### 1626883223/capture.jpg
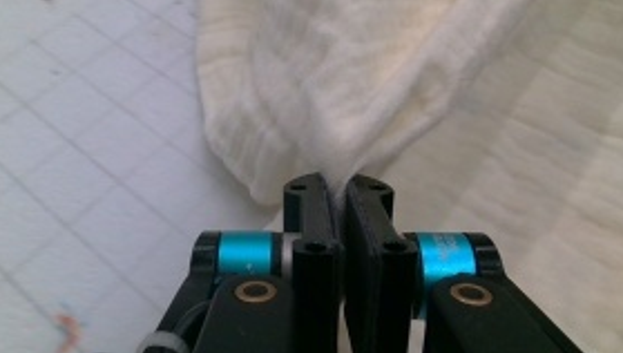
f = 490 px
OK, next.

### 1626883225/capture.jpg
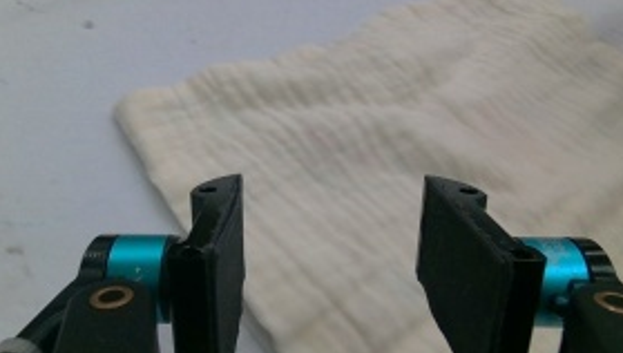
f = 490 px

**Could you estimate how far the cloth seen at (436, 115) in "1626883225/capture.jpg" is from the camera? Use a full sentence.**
Relative to the camera, the cloth seen at (436, 115) in "1626883225/capture.jpg" sits at a depth of 24.3 cm.

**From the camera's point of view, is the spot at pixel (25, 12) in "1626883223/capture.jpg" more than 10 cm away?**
Yes.

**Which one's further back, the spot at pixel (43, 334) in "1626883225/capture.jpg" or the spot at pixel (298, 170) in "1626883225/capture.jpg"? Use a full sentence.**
Comparing the spot at pixel (298, 170) in "1626883225/capture.jpg" and the spot at pixel (43, 334) in "1626883225/capture.jpg", the more distant object is the spot at pixel (298, 170) in "1626883225/capture.jpg".

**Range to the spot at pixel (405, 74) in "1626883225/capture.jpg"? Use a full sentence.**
Relative to the camera, the spot at pixel (405, 74) in "1626883225/capture.jpg" sits at a depth of 26.2 cm.

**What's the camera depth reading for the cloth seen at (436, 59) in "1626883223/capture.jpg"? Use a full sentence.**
The picture puts the cloth seen at (436, 59) in "1626883223/capture.jpg" at a depth of 13.0 cm.

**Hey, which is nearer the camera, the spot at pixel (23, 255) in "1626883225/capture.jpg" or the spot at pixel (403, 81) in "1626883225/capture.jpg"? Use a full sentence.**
The spot at pixel (23, 255) in "1626883225/capture.jpg" and the spot at pixel (403, 81) in "1626883225/capture.jpg" differ in depth, and the closer of them is the spot at pixel (23, 255) in "1626883225/capture.jpg".

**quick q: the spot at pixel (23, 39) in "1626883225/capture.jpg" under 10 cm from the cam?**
No.

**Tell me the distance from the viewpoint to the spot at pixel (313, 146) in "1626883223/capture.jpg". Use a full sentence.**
The depth of the spot at pixel (313, 146) in "1626883223/capture.jpg" is 12.3 cm.

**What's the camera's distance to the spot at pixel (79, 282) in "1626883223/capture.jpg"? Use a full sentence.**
Along the camera's viewing axis, the spot at pixel (79, 282) in "1626883223/capture.jpg" is 12.7 cm out.

